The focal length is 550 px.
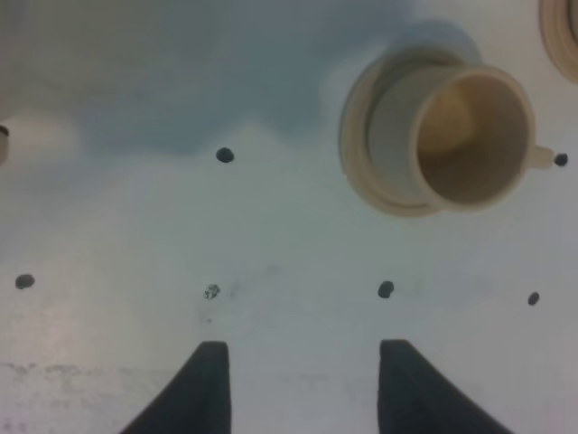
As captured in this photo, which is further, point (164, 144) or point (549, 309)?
point (549, 309)

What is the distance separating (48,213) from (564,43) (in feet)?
0.795

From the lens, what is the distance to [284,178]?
23.6 cm

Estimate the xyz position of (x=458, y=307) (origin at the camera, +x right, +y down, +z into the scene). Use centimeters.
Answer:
(8.6, 4.7, 28.0)

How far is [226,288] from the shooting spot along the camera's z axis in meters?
0.238

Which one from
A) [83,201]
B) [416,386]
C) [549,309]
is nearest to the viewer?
[416,386]

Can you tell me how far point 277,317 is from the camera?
24.9 centimetres

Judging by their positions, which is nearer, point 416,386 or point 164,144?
point 416,386

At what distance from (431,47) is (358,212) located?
0.080 metres

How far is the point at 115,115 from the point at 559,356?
26.6 centimetres

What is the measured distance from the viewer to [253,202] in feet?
0.768

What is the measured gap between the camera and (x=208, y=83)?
0.218m

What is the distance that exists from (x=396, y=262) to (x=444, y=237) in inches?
1.11

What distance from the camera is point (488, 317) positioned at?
287 millimetres

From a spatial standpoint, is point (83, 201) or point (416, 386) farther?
point (83, 201)

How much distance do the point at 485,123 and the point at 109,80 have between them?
0.498 ft

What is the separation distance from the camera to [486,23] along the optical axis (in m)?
0.252

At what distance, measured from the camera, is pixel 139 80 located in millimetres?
210

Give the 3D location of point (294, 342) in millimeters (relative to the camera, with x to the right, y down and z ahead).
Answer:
(3, 59, 254)

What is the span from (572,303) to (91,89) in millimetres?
266

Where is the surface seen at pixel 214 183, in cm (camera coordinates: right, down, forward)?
(-3.1, -1.3, 22.7)

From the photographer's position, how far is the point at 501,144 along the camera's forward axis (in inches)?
8.94

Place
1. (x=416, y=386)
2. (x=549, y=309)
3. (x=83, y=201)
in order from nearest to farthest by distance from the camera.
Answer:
(x=416, y=386)
(x=83, y=201)
(x=549, y=309)
